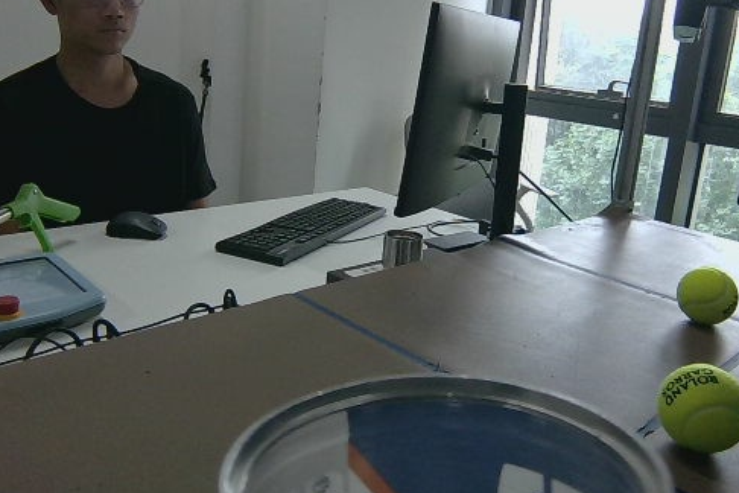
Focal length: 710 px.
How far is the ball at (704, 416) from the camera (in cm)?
53.2
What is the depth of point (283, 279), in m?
1.162
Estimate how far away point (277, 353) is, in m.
0.668
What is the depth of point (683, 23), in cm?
53.1
